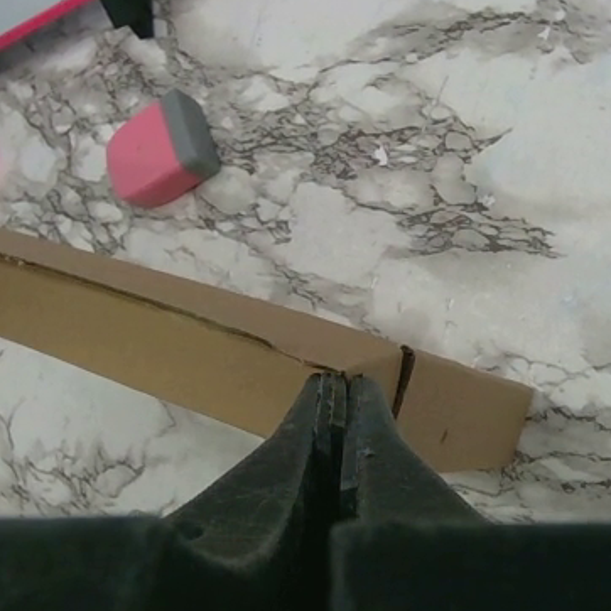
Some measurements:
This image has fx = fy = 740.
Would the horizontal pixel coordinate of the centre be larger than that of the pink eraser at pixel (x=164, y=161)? Yes.
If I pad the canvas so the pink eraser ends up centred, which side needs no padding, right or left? Right.
